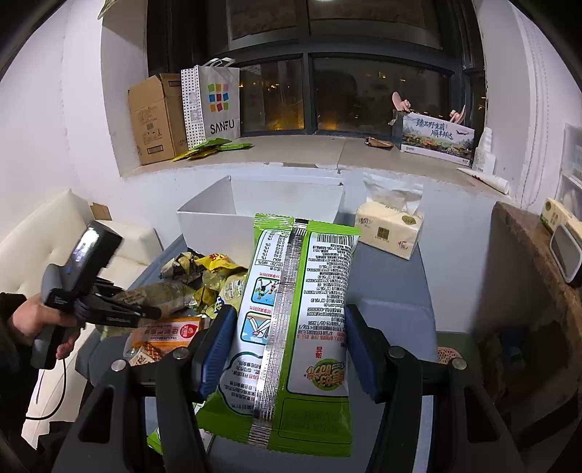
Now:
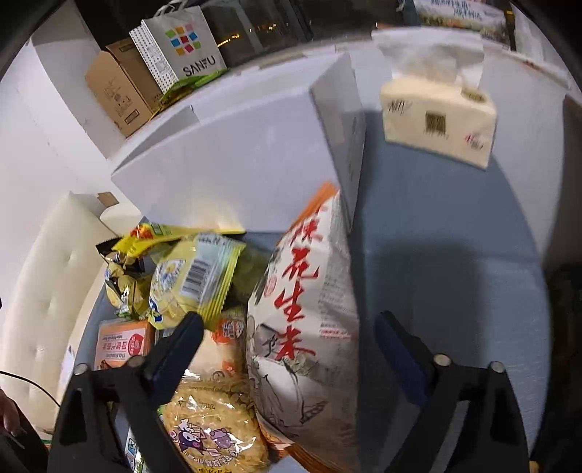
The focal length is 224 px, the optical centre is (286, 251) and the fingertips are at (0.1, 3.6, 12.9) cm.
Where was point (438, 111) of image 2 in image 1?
[385, 228]
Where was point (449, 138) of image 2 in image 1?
[389, 242]
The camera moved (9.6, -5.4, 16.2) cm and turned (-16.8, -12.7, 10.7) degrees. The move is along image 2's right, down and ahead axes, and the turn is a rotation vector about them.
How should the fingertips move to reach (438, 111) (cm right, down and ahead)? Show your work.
In image 1: (385, 228)
Lens distortion: too large to triangulate
Estimated depth ≈ 15.2 cm
Right of the camera ≈ 15.2 cm
Down from the camera ≈ -14.0 cm
From the fingertips = (right, down, depth) - fingertips = (15.2, -14.0, 15.2) - (0.1, 3.6, 12.9) = (15.1, -17.6, 2.3) cm
Between the fingers? no
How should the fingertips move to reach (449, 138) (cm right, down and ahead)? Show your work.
In image 1: (389, 242)
Lens distortion: too large to triangulate
Estimated depth ≈ 16.6 cm
Right of the camera ≈ 17.0 cm
Down from the camera ≈ -11.8 cm
From the fingertips = (right, down, depth) - fingertips = (17.0, -11.8, 16.6) - (0.1, 3.6, 12.9) = (16.9, -15.4, 3.7) cm
Between the fingers? no
